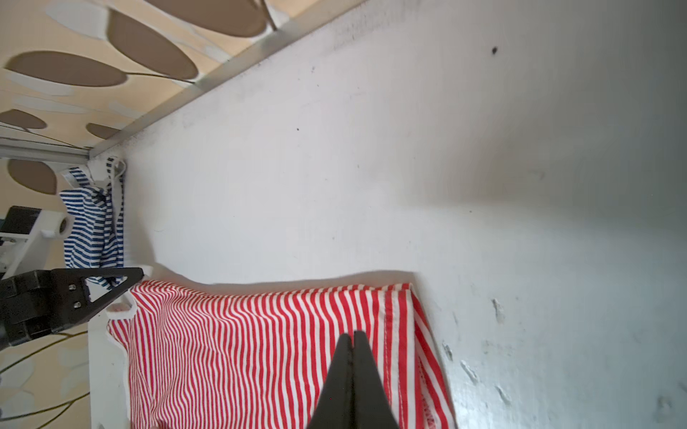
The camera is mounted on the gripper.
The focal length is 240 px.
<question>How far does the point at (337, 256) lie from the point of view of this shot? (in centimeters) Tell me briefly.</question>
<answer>It's about 17.8 cm away.</answer>
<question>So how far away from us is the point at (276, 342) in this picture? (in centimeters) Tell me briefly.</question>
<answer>Its depth is about 21.4 cm.</answer>
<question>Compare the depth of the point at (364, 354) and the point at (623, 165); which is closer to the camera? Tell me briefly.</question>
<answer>It's the point at (364, 354).</answer>
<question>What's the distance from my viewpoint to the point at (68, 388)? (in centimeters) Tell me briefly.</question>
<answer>Looks like 56.8 cm.</answer>
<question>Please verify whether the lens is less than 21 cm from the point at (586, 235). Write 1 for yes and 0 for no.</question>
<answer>1</answer>
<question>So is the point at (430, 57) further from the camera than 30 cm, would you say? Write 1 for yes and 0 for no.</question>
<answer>0</answer>
